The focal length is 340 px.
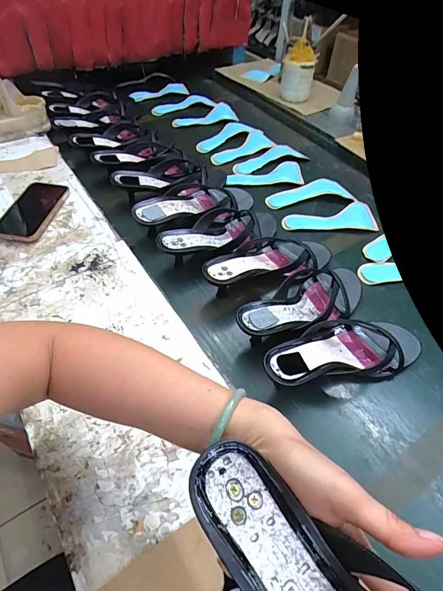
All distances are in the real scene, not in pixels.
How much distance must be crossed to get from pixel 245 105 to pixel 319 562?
1.226 metres

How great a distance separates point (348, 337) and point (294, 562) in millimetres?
368

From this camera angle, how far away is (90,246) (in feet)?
1.976

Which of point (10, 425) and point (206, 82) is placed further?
point (206, 82)

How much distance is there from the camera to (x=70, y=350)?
0.952 ft

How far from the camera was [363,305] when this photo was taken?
1.897ft

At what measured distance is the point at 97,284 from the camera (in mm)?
547

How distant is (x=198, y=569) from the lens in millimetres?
323

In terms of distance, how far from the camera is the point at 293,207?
0.762 metres

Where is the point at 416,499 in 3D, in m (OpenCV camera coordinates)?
(0.225, 0.235, 0.397)

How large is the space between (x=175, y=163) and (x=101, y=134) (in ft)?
0.746

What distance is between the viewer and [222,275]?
0.540 m

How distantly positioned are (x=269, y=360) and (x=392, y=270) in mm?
354

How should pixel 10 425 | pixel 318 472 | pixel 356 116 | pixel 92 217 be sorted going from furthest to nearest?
pixel 356 116
pixel 10 425
pixel 92 217
pixel 318 472

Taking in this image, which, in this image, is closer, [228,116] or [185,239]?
[185,239]

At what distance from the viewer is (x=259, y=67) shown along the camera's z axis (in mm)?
1363

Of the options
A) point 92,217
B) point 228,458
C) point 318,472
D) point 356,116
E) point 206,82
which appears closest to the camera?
point 318,472

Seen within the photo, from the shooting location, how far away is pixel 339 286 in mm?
558

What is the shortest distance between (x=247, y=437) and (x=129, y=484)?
0.199 metres

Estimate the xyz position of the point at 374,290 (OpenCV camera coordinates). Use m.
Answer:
(0.271, -0.008, 0.607)

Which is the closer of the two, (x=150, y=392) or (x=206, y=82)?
(x=150, y=392)

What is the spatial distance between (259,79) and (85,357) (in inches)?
53.34

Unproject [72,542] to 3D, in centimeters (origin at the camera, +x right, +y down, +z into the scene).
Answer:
(-14.7, 24.4, 34.0)
